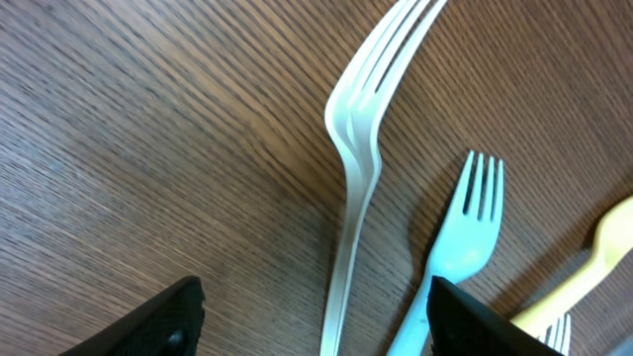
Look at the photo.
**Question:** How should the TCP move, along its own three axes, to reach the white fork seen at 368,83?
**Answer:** 0.7 in right, 2.1 in up, 1.4 in forward

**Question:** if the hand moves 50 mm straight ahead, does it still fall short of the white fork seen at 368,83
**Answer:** no

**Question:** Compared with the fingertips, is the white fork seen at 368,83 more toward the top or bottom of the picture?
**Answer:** top

